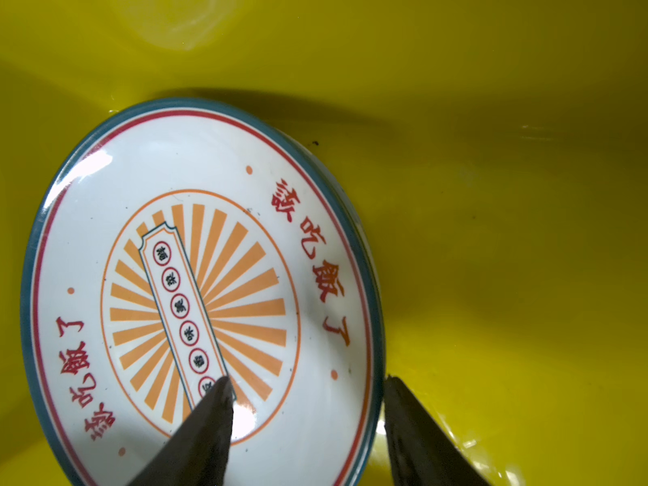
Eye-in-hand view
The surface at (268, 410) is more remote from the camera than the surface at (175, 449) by 6.6 cm.
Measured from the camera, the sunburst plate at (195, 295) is 13.7 cm away.
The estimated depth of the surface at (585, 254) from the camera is 11.4 cm.
